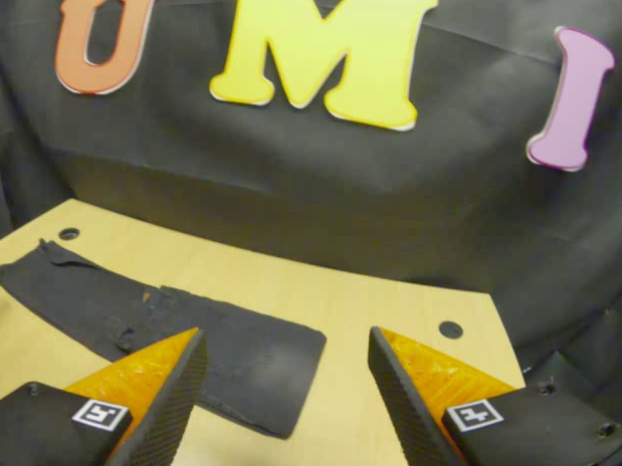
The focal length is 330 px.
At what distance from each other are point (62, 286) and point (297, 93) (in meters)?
0.571

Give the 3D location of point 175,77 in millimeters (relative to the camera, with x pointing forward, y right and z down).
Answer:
(492, -250, -323)

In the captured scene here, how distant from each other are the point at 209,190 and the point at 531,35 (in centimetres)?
71.4

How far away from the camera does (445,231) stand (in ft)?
1.941

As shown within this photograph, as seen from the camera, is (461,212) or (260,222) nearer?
(461,212)

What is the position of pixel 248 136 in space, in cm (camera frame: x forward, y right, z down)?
(53.1, -10.8, -19.1)

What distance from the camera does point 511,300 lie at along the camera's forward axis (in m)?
0.666

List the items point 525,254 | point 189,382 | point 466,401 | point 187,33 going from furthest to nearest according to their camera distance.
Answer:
point 525,254 → point 187,33 → point 189,382 → point 466,401

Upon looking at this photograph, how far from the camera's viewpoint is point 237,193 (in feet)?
1.973

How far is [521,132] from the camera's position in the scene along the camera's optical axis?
0.459 m

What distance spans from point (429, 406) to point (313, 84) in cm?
51.2

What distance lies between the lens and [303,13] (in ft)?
1.337

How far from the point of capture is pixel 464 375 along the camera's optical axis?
0.102m

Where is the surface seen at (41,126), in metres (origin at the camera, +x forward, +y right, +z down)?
(0.549, -0.672, -0.285)

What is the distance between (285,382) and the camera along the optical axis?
0.417 metres

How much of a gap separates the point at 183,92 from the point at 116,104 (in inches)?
6.89

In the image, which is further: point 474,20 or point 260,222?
point 260,222

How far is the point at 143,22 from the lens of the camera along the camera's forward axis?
436 mm

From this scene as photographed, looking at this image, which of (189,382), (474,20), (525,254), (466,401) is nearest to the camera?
(466,401)

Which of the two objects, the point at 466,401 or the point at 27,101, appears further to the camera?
the point at 27,101

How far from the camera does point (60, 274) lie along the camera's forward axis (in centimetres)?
47.1

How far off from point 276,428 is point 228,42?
678 millimetres

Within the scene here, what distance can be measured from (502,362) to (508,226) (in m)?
0.307
